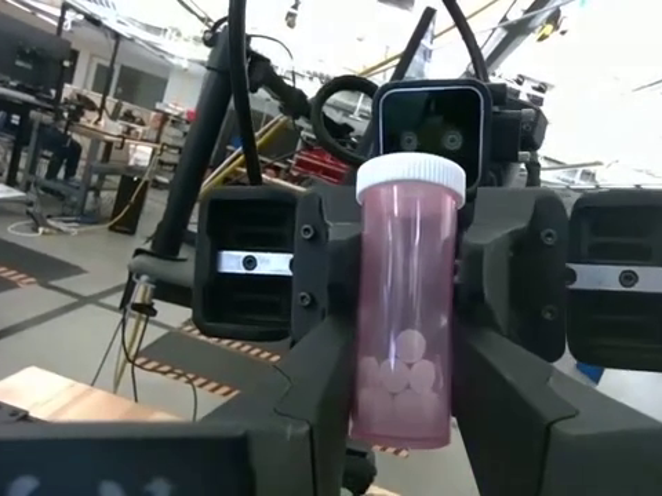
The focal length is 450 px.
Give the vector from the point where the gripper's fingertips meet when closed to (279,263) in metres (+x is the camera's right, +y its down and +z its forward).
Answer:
(-0.037, -0.014, 0.069)

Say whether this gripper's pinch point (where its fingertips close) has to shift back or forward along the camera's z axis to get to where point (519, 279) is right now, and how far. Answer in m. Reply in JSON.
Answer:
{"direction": "forward", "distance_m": 0.030}

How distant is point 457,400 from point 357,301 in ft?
0.096

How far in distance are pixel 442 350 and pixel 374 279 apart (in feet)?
0.067

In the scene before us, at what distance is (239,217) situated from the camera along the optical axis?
185 millimetres

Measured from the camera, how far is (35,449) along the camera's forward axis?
37 millimetres

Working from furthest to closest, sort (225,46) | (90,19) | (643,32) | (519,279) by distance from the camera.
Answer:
(90,19), (643,32), (225,46), (519,279)

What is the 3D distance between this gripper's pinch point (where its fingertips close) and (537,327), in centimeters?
5.5

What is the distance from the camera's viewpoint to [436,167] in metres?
0.096

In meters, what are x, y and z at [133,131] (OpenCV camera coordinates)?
(-1.932, -1.142, 4.504)

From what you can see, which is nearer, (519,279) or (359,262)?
(359,262)

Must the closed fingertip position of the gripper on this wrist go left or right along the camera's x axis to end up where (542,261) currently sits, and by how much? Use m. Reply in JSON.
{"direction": "right", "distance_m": 0.049}

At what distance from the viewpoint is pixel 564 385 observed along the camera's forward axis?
6.6 cm

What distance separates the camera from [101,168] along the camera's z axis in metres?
4.021

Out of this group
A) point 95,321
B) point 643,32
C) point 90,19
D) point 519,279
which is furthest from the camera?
point 90,19

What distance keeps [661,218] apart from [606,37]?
13.641ft

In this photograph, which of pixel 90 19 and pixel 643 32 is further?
pixel 90 19

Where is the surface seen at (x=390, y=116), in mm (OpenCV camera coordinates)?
(25, -55, 185)

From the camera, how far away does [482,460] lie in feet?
0.257

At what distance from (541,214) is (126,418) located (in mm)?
578

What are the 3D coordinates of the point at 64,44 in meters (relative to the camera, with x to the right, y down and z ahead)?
(-1.990, -1.522, 3.461)

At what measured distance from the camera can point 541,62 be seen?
409.7cm

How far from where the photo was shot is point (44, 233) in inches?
134.38

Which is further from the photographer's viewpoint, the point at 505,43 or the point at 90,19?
the point at 90,19

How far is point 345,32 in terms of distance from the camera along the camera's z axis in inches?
172.77

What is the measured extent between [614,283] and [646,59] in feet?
14.624

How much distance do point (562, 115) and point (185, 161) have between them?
4383 millimetres
